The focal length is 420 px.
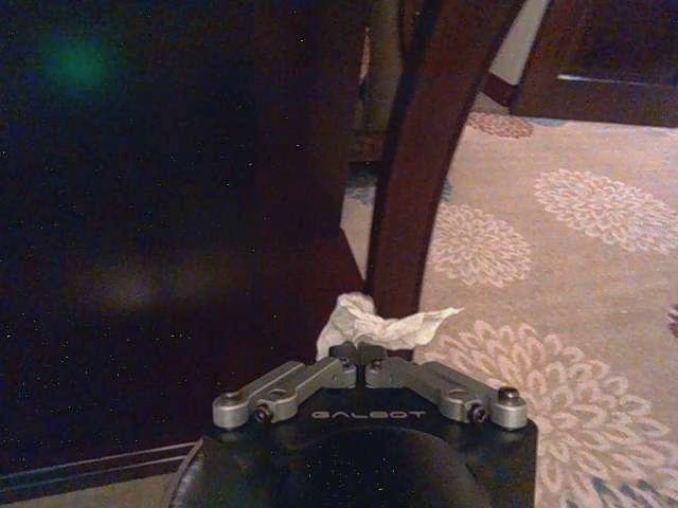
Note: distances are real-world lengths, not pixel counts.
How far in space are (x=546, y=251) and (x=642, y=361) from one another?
33.1 centimetres

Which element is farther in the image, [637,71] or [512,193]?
[637,71]

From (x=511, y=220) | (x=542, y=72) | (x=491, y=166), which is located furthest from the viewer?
(x=542, y=72)

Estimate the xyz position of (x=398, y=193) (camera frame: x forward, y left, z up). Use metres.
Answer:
(0.431, -0.066, 0.066)

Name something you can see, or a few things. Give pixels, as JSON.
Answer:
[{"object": "wrapper", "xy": [375, 323]}]

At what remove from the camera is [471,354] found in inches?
30.71

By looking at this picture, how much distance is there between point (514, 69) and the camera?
174.7 cm

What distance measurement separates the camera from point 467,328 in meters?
0.83

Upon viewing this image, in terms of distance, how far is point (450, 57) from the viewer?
336 mm

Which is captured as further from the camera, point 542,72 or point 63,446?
point 542,72

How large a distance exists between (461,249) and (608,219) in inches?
20.55

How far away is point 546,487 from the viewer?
2.003ft

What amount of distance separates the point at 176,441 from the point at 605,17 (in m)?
1.96

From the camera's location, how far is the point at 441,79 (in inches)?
13.77

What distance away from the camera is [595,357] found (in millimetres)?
804

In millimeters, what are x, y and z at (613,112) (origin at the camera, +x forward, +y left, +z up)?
(1773, -1200, 623)

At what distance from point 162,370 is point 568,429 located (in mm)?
662

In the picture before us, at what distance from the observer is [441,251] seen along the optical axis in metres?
1.00
